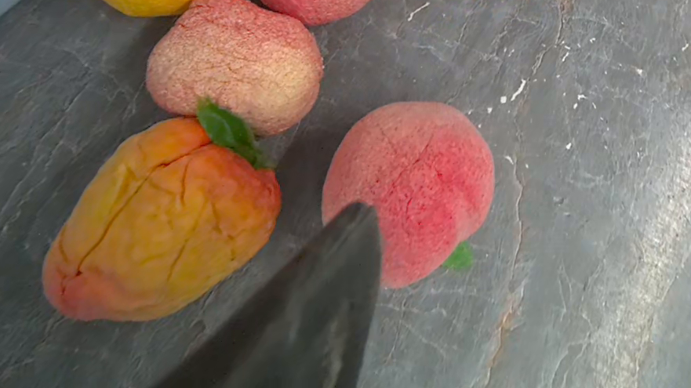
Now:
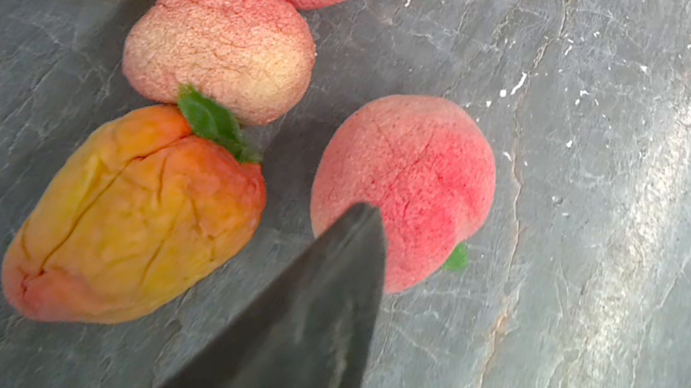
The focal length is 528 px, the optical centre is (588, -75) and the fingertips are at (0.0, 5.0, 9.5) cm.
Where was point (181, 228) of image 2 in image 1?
[203, 229]
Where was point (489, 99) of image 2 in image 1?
[490, 105]
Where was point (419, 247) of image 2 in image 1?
[422, 241]
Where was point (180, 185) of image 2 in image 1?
[200, 188]
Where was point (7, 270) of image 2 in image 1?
[47, 274]
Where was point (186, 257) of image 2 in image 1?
[208, 256]
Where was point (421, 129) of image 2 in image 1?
[421, 131]
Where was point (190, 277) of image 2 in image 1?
[213, 275]
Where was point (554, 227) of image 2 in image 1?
[556, 226]
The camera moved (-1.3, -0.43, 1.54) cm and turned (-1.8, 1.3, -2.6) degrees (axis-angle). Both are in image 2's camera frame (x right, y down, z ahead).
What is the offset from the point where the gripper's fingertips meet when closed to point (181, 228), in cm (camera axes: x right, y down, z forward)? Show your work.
In image 1: (203, 229)
Lens distortion: small
Without the rotation = (203, 229) rotated by (1.8, -1.3, 2.6) degrees = (178, 194)
Parallax in y = 194 - 228 = -34 px
Pixels from centre = 194 - (-75) = 269 px
Depth = (focal length * move down - pixels from centre * move ahead) / parallax = (528 * (-0.43) - 269 * 1.54) / (-34) = (-227.04 - 414.26) / (-34) = -641.3 / (-34) = 18.9 cm
Right of the camera: about -14.6 cm
Down from the camera: about 10.2 cm
Offset = (right, down, depth) - fingertips = (-14.6, 10.2, 18.9) - (0.0, 5.0, 9.5) = (-14.6, 5.2, 9.4) cm
Between the fingers? no
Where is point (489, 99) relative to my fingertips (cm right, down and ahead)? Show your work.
In image 1: (490, 105)
Lens distortion: small
Without the rotation = (490, 105) rotated by (1.8, -1.3, 2.6) degrees = (471, 83)
Parallax in x = 471 - 489 = -18 px
Pixels from centre = 471 - 588 = -117 px
Depth = (focal length * move right - pixels from centre * move ahead) / parallax = (528 * (-1.3) - (-117) * 1.54) / (-18) = (-686.4 - (-180.18)) / (-18) = -506.22 / (-18) = 28.1 cm
Right of the camera: about -5.3 cm
Down from the camera: about 8.7 cm
Offset = (right, down, depth) - fingertips = (-5.3, 8.7, 28.1) - (0.0, 5.0, 9.5) = (-5.3, 3.7, 18.6) cm
Between the fingers? no
